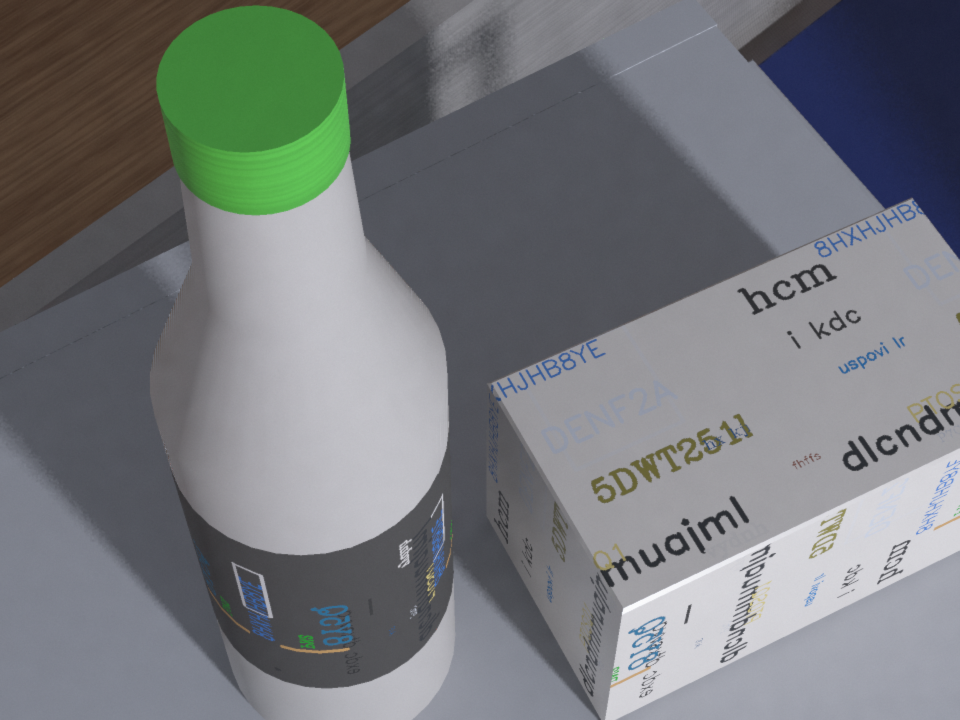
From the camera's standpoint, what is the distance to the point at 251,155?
0.296 metres

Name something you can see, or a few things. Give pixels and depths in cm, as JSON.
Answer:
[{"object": "bottle", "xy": [300, 387], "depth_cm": 34.9}]

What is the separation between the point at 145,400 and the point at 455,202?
0.111m

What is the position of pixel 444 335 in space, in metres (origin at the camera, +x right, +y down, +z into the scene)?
(-0.010, -0.007, 0.549)

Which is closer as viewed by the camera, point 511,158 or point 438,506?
point 438,506

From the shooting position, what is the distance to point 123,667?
1.630 ft

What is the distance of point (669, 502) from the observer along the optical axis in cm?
43.9

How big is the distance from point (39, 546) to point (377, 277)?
202 mm

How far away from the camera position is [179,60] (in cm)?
30.4

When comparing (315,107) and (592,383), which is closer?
(315,107)

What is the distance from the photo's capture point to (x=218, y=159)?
0.298m

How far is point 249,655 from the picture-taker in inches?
17.71

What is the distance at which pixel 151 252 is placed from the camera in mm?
823

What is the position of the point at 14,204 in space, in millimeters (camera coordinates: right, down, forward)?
(-522, -174, 2124)

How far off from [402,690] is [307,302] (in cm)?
16.3

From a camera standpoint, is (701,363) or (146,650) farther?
(146,650)

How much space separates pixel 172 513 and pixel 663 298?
6.10 inches

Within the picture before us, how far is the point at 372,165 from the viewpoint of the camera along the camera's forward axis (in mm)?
580
